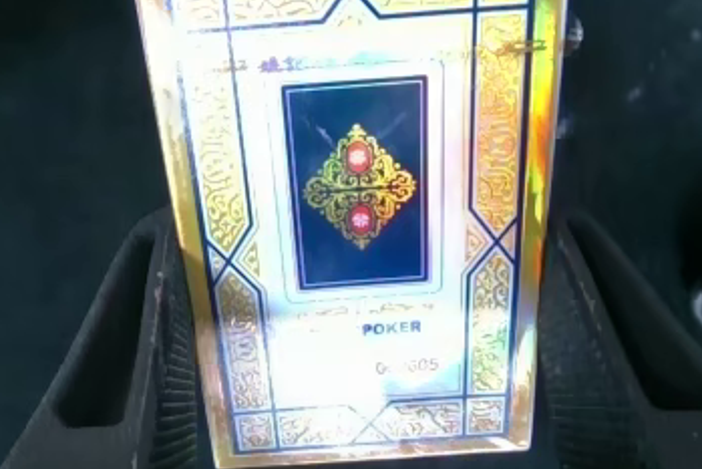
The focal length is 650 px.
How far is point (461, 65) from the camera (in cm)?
8.5
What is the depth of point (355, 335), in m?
0.104
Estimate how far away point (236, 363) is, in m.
0.107
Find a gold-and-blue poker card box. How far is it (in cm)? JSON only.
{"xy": [353, 25], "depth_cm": 8.3}
